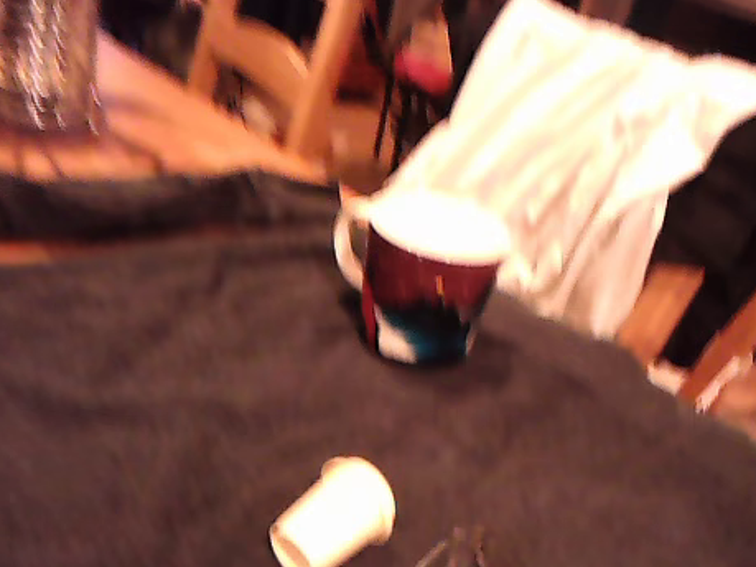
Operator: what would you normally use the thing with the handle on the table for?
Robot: drinking hot drinks
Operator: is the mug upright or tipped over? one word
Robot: upright
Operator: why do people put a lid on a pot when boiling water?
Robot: it keeps the heat in so the water boils faster.
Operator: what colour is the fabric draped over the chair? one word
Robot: white
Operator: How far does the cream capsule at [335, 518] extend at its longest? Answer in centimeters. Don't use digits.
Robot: Five centimetres
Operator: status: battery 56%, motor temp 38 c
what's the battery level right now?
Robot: the battery is at 56%.
